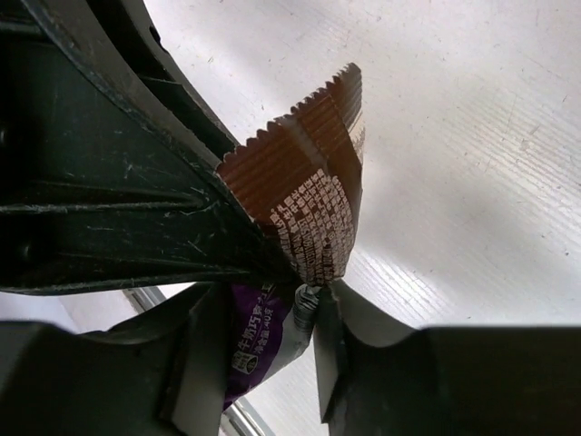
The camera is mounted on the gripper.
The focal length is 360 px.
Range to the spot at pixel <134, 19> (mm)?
101 millimetres
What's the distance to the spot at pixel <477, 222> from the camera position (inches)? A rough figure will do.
8 inches
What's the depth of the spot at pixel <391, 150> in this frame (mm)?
226 millimetres
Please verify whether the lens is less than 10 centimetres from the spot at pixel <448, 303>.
no
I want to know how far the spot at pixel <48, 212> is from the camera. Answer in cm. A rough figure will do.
9 centimetres
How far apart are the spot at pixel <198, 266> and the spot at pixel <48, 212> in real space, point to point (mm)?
39 millimetres
